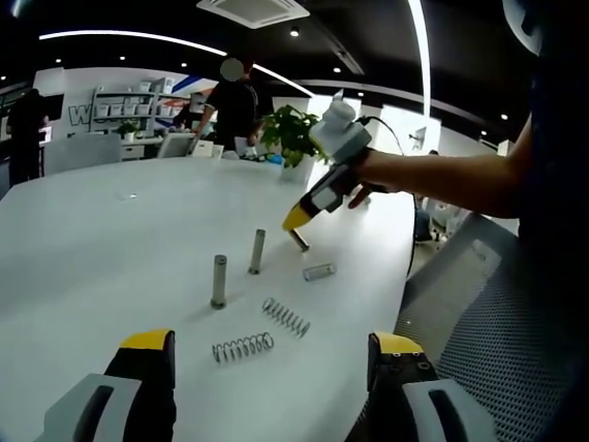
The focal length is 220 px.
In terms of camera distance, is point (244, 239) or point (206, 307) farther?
point (244, 239)

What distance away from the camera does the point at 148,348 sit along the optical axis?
0.225ft

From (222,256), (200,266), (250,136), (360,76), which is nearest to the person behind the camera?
(222,256)

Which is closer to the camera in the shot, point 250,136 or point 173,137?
point 173,137

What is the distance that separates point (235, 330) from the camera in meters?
0.181

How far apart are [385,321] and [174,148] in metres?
1.385

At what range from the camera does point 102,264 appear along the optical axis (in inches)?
7.83

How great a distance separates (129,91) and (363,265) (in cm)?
585.6

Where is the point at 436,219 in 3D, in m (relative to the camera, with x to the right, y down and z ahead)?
(2.150, -0.052, 2.806)

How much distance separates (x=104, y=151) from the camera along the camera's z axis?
29.81 inches

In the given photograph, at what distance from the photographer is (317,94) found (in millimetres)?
5623

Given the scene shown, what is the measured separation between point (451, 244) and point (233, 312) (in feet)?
1.094

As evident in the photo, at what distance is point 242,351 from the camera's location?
0.529 feet

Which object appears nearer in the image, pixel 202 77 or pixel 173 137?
pixel 173 137

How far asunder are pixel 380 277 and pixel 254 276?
205 mm

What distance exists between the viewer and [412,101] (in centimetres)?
430.5

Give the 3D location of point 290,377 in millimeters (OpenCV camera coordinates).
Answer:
(0, 128, 146)

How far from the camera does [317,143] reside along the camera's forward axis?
0.287 metres

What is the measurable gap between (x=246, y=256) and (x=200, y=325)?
0.467ft

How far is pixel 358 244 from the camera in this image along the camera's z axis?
1.444 ft

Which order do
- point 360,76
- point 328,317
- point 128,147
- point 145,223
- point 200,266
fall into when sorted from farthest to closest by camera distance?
1. point 360,76
2. point 128,147
3. point 145,223
4. point 200,266
5. point 328,317

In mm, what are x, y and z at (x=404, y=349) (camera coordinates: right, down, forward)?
(55, 61, 83)

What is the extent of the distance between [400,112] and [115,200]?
5.884 metres
